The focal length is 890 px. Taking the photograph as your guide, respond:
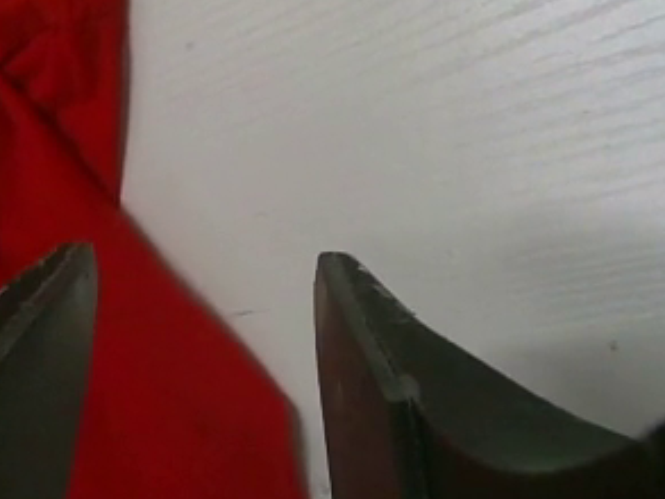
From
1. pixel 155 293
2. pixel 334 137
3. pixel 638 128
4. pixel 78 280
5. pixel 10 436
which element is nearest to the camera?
pixel 10 436

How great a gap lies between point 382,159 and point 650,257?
68 mm

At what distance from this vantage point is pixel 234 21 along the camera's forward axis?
25.0cm

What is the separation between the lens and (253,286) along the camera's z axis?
0.253m

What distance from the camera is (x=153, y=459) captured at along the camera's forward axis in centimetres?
27.9

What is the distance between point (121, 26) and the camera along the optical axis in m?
0.275

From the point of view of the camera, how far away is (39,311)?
0.112 meters

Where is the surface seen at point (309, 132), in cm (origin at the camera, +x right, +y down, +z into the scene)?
(-0.6, -3.2, 23.8)

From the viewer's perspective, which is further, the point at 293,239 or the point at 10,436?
the point at 293,239

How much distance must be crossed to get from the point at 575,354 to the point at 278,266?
83 mm

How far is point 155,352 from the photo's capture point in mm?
273

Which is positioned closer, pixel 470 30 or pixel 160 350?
pixel 470 30

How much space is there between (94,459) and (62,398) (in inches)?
7.00

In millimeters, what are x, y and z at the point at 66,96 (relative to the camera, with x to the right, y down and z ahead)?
(-89, -51, 287)

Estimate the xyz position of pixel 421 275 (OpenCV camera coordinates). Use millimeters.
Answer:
(21, 6, 223)

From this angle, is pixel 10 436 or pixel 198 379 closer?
pixel 10 436

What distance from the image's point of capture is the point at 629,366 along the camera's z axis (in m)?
0.197

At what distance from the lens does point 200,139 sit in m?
0.261

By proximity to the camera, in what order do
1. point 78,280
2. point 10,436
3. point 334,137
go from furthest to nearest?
point 334,137
point 78,280
point 10,436

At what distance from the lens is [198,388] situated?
10.48 inches

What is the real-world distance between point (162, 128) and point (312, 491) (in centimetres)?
11.5

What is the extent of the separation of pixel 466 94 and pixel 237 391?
10.8 cm
